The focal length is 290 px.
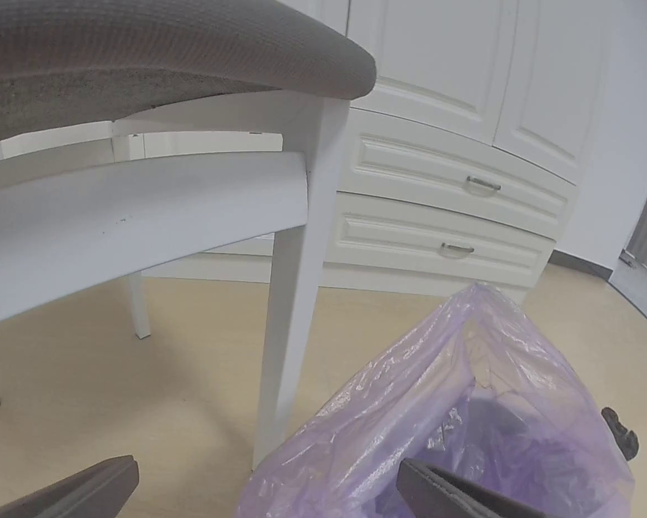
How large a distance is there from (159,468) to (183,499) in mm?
57

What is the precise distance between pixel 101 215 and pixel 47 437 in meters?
0.464

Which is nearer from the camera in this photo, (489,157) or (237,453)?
(237,453)

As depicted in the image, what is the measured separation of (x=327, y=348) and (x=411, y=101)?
55.7 centimetres

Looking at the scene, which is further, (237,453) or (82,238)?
(237,453)

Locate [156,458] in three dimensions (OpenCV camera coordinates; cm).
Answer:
(-22.2, 26.8, 28.6)

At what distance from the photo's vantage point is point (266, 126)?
161 millimetres

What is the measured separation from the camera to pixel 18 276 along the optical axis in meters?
0.054

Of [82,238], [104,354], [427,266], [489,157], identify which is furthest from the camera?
[427,266]

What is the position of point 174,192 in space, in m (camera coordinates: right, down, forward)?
(-0.052, -0.026, 0.095)

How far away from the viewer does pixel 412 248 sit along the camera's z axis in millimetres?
780

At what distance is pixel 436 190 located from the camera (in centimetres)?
70.5

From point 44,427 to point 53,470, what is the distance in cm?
8.5

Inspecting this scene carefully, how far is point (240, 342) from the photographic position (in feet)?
1.774

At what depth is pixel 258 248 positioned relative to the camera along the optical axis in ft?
2.323

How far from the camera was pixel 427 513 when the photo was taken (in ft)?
0.208

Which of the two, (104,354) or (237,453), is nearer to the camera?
(237,453)

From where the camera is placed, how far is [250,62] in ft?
0.256

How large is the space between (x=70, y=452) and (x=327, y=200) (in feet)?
1.535

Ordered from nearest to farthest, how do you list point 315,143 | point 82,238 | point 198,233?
1. point 82,238
2. point 198,233
3. point 315,143

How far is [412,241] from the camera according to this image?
0.771m

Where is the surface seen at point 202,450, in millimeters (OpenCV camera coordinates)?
(-163, 265, 318)

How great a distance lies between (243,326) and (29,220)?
56.2 centimetres
